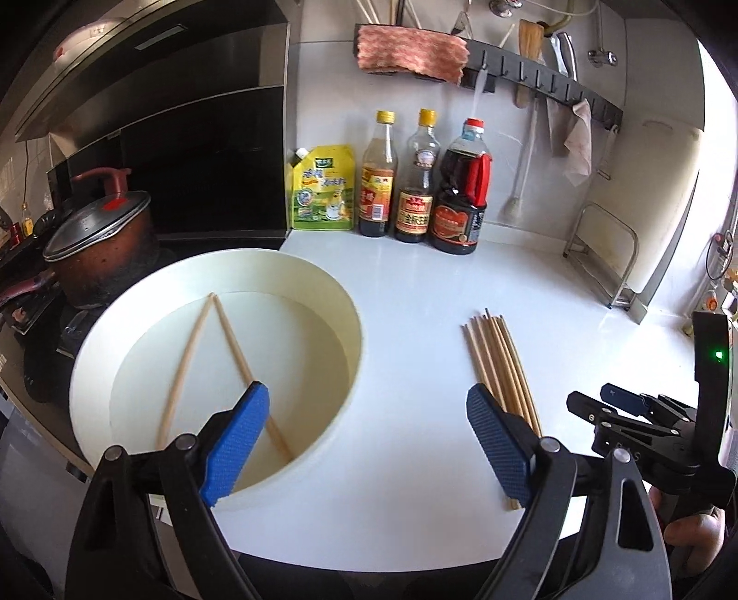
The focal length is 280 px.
Could you estimate how far the white bowl @ column 217, row 369 is from the camera? Use metres.
0.243 metres
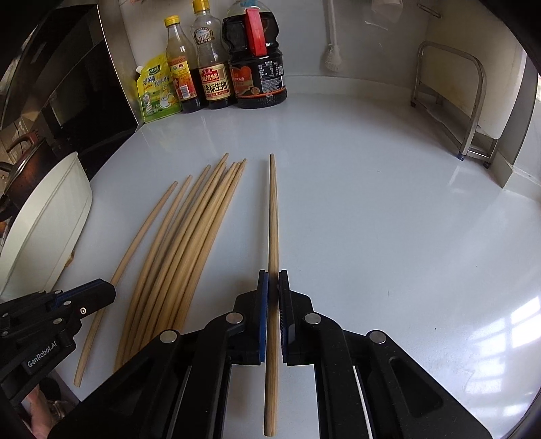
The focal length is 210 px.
Could you estimate how far the separate chopstick @ column 272, row 209 is from the camera? Use metres.
0.168 metres
